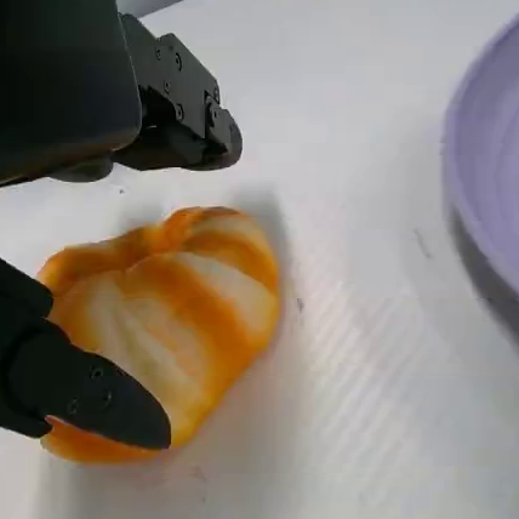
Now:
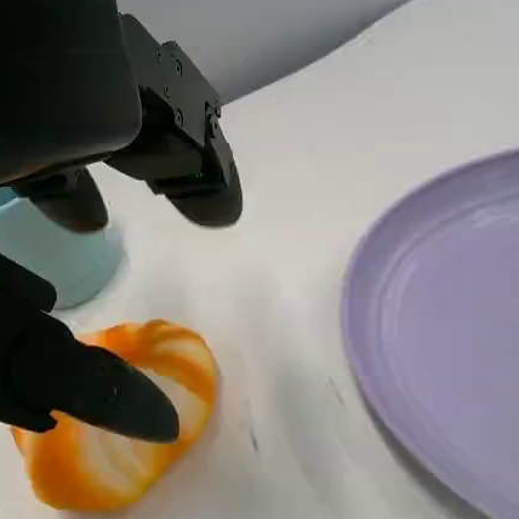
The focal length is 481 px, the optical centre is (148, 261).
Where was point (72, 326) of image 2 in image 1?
[117, 175]
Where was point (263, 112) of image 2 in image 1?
out of view
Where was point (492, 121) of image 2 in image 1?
out of view
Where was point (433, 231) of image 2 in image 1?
out of view
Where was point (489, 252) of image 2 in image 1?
out of view
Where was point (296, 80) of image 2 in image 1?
out of view
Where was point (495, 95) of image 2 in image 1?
out of view
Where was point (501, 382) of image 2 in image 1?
out of view
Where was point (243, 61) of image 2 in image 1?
out of view
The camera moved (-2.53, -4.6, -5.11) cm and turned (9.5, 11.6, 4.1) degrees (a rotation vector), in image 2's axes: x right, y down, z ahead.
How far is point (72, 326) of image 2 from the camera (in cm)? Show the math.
Same point in image 1: (117, 175)
Lens distortion: small
Without the rotation = (117, 175) rotated by (-9.5, -11.6, -4.1) degrees = (14, 260)
Disparity in y = 260 - 326 = -66 px
Pixels from centre = 260 - 261 = -1 px
Depth = (focal length * move down - pixels from centre * move ahead) / disparity = (481 * (-4.6) - (-1) * (-5.11)) / (-66) = (-2212.6 - 5.11) / (-66) = -2217.71 / (-66) = 33.6 cm
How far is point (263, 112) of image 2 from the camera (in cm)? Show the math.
Same point in image 1: out of view, so can't triangulate
Depth: about 41.5 cm
